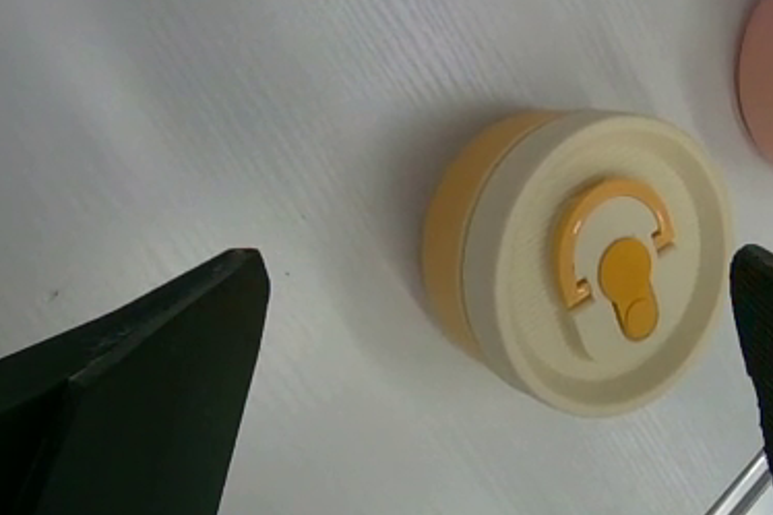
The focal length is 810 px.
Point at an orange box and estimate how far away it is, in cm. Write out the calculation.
Location: (579, 255)
Edge pixels: (559, 411), (589, 112)
Size in pixels = √((589 - 559)² + (411 - 112)²) = 301 px
Physical size ≈ 10.9 cm
Depth = focal length · physical size / size in pixels = 810 · 10.9 / 301 = 29.3 cm
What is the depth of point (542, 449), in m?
0.372
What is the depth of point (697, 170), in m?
0.319
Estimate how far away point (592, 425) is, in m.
0.386
